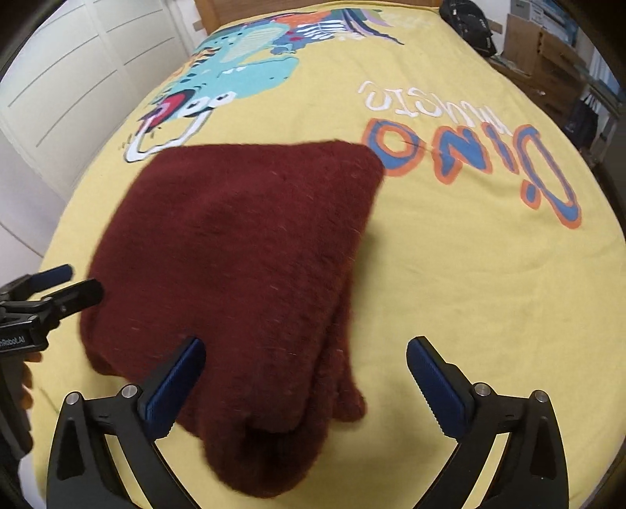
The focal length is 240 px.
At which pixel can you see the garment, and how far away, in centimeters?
[243,274], 13.0 centimeters

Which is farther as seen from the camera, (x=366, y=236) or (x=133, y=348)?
(x=366, y=236)

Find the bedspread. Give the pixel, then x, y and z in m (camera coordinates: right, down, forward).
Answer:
(488,282), at (0.159, 0.013, 0.169)

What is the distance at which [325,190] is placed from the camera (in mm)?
134

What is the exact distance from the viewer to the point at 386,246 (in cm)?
20.0

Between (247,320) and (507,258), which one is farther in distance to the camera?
(507,258)

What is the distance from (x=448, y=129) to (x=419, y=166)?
0.111m

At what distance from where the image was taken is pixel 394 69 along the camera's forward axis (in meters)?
0.362

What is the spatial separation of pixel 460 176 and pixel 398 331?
0.183m

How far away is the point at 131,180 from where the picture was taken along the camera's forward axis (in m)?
0.327

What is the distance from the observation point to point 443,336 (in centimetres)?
16.2

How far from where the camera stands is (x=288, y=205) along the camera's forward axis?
13.6 centimetres

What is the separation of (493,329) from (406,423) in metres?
0.104

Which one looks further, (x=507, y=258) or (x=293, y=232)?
(x=507, y=258)

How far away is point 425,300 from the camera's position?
17.6 cm

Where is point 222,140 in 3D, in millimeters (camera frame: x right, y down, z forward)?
(-127, -188, 307)

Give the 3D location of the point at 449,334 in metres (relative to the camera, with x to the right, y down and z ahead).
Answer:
(0.111, 0.052, 0.161)

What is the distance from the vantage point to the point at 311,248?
12.3cm

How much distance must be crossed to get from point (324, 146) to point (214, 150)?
10.4cm
